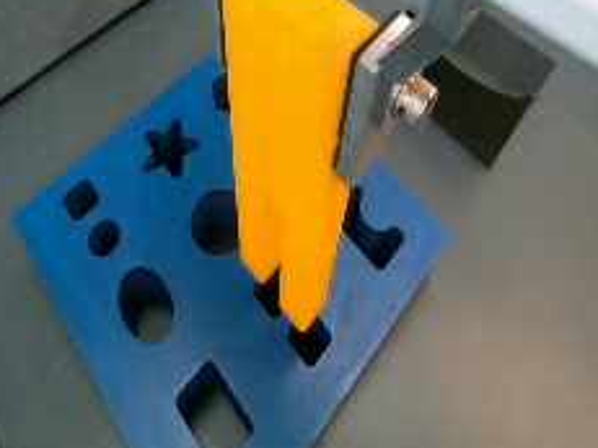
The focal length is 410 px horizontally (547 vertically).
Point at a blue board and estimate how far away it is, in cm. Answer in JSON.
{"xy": [143, 224], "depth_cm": 29.3}
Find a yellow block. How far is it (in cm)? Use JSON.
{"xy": [291, 42], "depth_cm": 12.3}
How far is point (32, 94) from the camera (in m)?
0.409
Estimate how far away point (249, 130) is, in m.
0.165
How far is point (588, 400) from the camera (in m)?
0.292
